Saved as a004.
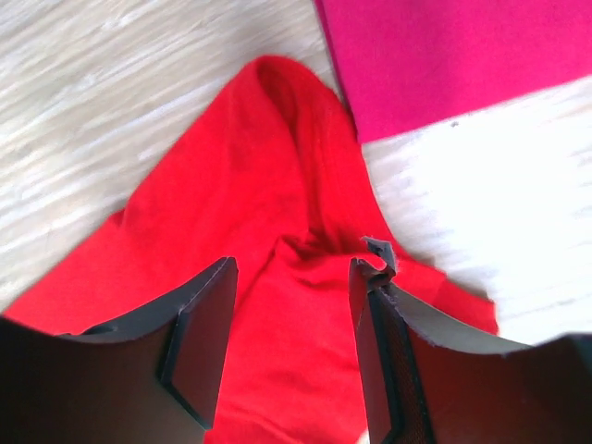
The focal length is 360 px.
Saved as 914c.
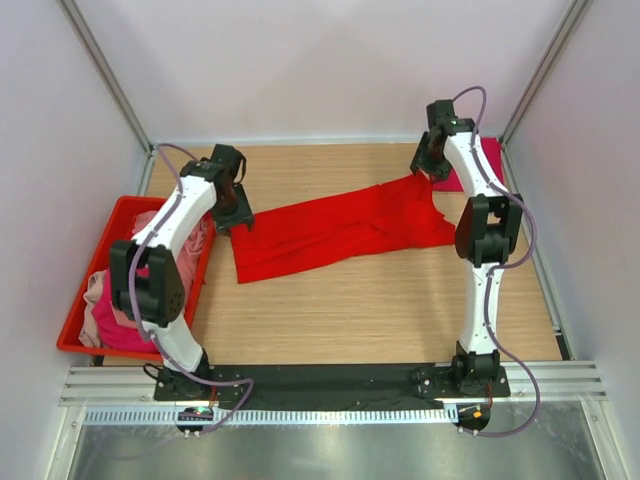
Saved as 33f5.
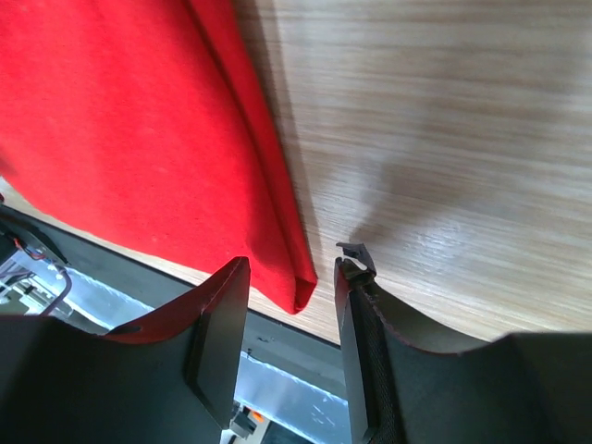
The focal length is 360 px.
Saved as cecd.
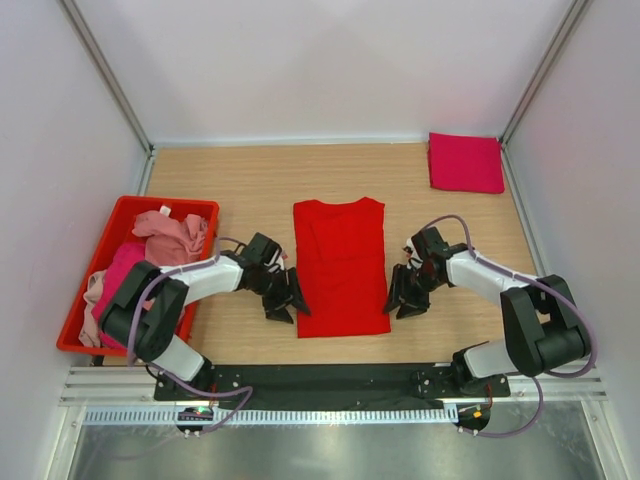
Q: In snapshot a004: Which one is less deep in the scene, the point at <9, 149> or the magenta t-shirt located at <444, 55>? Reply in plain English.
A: The magenta t-shirt located at <444, 55> is nearer the lens.
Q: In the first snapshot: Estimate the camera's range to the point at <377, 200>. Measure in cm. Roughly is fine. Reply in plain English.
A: About 22 cm.
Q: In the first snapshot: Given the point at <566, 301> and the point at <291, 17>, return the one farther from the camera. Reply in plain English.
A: It's the point at <566, 301>.
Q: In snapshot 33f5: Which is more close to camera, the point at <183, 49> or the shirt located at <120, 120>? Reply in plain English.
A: Closer: the point at <183, 49>
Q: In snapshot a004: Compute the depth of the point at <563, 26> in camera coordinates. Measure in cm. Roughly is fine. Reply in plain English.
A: Estimated at 17 cm.
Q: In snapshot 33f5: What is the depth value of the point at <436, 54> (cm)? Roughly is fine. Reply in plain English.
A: It's 8 cm away.
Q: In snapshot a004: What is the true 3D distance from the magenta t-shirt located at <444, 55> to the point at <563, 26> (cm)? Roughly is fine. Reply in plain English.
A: roughly 5 cm
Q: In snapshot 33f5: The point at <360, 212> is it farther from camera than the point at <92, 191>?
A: No.
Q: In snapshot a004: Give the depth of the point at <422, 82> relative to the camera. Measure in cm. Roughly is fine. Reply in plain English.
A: Close to 18 cm.
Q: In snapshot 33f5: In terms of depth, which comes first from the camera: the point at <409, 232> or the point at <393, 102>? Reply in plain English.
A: The point at <393, 102>, I think.
